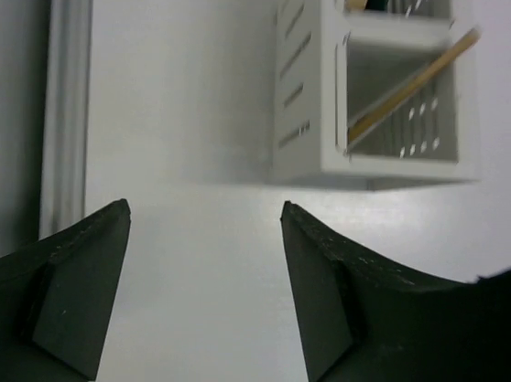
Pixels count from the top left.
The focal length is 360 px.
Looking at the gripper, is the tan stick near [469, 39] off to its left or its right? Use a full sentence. With the gripper as reference, the tan stick near [469, 39] sits to the right.
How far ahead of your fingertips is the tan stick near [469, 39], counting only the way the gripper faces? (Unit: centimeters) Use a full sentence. The gripper's remaining advance to be level with the tan stick near [469, 39] is 11.4cm.
